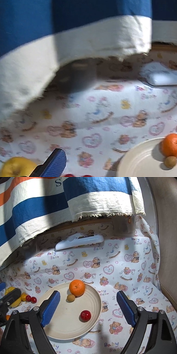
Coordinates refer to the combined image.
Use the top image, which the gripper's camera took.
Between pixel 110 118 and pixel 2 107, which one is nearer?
pixel 2 107

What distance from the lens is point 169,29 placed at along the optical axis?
23.7 centimetres

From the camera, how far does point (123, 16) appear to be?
140mm

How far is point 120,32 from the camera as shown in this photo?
0.15 meters

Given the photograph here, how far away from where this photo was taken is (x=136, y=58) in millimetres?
334

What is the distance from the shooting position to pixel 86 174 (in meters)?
0.21

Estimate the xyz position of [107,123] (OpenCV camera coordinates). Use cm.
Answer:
(3.3, 6.1, 23.8)

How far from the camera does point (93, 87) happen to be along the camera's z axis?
0.25 metres

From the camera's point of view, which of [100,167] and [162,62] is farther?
[162,62]

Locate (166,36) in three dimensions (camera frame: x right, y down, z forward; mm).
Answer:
(152, -114, 247)

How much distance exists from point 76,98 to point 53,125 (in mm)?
62

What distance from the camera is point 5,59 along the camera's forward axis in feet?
0.34

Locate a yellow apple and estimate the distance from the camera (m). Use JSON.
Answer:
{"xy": [15, 168], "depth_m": 0.174}

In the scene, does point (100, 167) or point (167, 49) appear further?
point (167, 49)

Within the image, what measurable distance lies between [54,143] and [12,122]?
0.287ft

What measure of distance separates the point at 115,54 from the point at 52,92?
13.1 cm

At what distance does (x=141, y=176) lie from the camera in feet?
0.64

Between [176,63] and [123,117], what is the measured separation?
0.23 m
